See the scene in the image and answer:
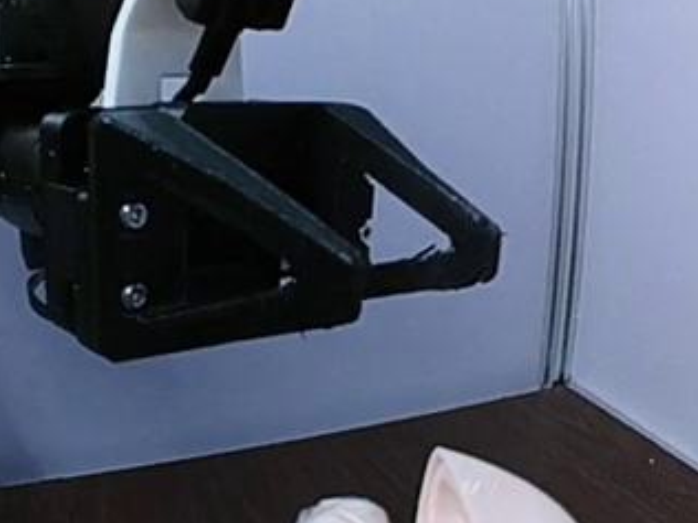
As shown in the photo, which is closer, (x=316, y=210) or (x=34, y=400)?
(x=316, y=210)

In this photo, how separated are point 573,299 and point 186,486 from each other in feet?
1.77

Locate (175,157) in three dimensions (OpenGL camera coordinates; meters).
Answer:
(-0.041, 0.025, -0.172)

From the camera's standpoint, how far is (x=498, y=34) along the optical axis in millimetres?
833

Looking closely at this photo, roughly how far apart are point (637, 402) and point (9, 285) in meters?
0.71

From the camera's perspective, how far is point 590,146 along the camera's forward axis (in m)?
0.89

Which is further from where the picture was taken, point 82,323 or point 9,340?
point 9,340

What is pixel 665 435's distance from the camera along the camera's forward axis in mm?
790

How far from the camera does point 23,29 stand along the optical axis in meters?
0.25

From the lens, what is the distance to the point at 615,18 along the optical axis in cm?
81.3

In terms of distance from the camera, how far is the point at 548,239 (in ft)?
3.06

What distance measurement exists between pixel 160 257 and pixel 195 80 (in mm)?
65

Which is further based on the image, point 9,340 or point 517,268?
point 517,268

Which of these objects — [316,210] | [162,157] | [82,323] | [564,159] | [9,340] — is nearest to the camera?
[162,157]

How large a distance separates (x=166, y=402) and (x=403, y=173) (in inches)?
24.56

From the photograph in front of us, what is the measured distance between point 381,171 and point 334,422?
2.225 ft

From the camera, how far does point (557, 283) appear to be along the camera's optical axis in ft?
3.10

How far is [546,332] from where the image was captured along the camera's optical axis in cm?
96.5

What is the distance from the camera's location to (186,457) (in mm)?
794

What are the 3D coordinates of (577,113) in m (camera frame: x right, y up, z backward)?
(0.280, 0.183, -0.881)

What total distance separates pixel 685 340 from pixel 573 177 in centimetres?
25.3

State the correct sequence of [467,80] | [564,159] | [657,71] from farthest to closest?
[564,159] > [467,80] > [657,71]

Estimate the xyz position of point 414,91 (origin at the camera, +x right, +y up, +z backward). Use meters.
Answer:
(0.072, 0.187, -0.811)
